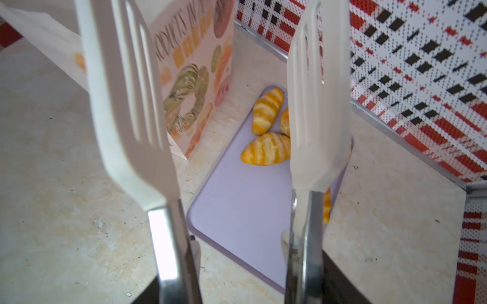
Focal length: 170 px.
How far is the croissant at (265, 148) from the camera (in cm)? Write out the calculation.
Physical size ≈ 6.4 cm
Edge pixels: (265, 133), (265, 165)
Apparent size = 165 - 133 = 32 px
Depth = focal length · physical size / apparent size = 170 · 6.4 / 32 = 34.0 cm
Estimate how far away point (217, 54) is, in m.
0.27
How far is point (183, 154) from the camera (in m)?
0.33
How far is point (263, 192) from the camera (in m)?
0.37
